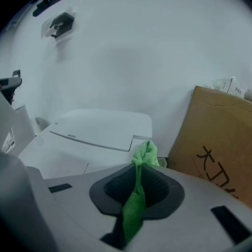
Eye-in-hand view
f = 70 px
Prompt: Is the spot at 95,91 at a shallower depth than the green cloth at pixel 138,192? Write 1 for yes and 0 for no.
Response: 0

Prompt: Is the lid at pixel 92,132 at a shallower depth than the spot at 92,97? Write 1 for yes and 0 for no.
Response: 1

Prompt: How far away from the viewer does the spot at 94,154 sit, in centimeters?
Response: 14.7 cm

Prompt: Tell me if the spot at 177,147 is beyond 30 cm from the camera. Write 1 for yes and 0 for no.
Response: 1

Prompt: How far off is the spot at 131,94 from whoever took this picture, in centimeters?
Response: 36.4 cm

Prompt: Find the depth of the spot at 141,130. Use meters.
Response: 0.205 m

